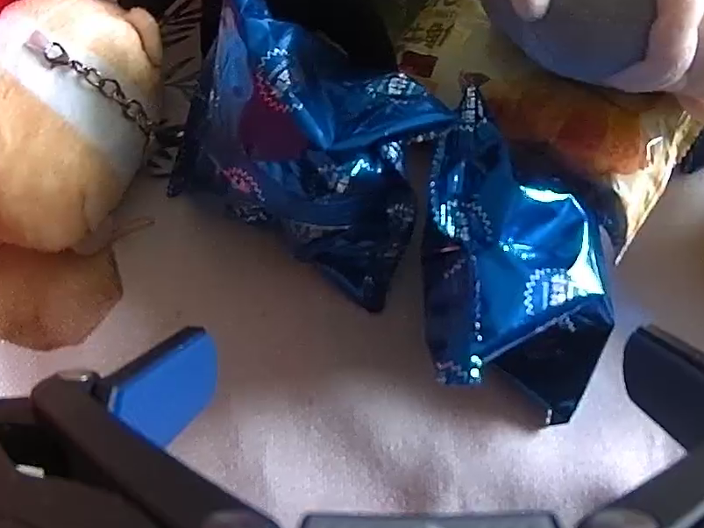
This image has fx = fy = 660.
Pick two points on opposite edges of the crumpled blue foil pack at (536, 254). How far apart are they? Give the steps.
True size ≈ 5.1 cm
Endpoints: (421, 258), (601, 252)
Size in the image = √((601 − 421)² + (258 − 252)²) = 180 px
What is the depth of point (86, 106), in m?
0.187
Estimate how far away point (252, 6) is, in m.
0.177
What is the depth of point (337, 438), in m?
0.195
